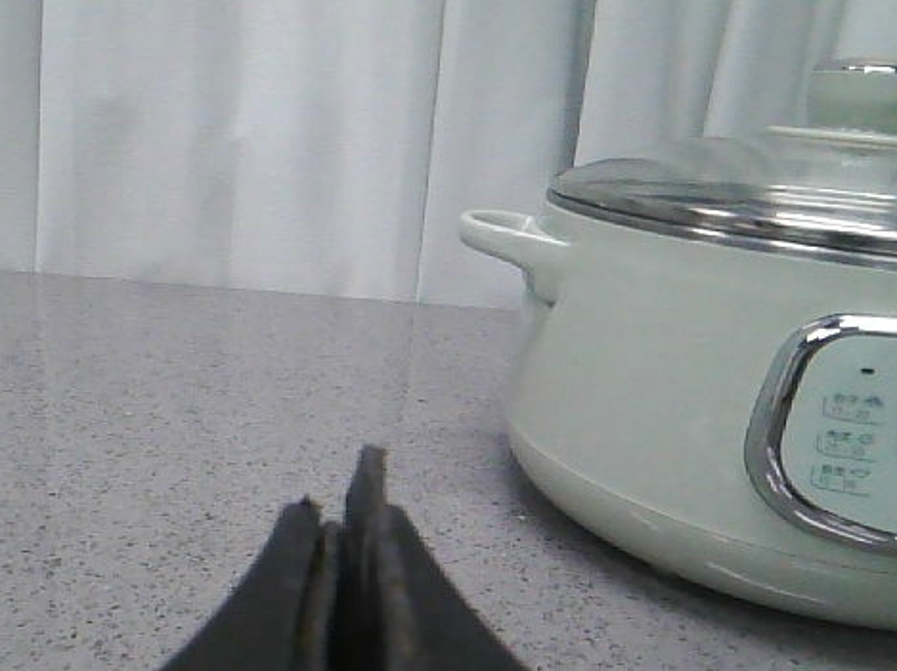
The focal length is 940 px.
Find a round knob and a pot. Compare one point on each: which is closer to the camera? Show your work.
Round knob: pixel (869, 94), depth ≈ 36.0 cm
Pot: pixel (737, 400), depth ≈ 30.6 cm
Compare the depths: 30.6 < 36.0
Closer: pot
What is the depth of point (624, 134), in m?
0.746
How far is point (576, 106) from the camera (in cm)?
75.0
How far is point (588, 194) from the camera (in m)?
0.361
